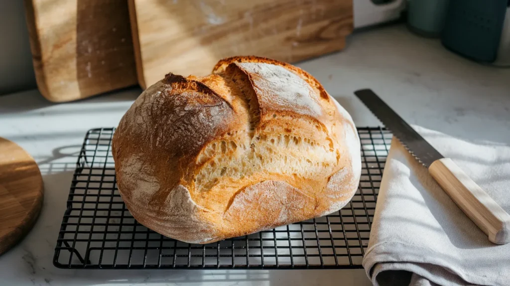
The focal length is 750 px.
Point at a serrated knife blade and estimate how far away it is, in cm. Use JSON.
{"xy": [399, 128], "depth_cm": 84.8}
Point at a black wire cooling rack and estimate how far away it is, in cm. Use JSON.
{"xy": [262, 249], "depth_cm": 72.2}
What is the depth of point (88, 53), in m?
0.929
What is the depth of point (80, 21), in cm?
90.3
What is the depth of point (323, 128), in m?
0.752
